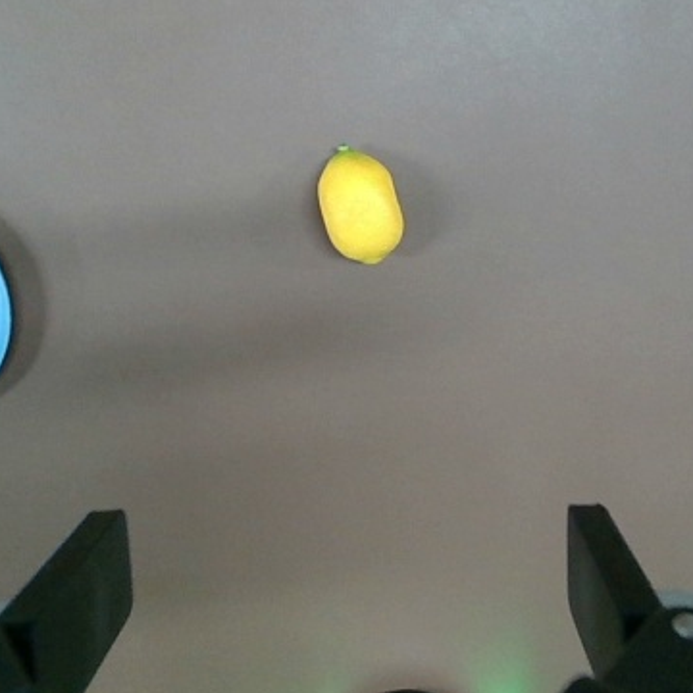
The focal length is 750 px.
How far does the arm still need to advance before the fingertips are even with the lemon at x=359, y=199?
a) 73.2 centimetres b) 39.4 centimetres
b
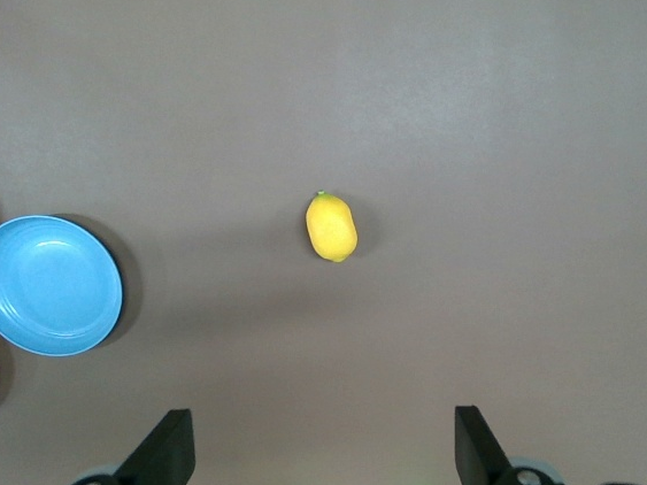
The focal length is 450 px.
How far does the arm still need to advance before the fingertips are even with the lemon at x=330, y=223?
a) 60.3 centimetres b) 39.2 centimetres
b
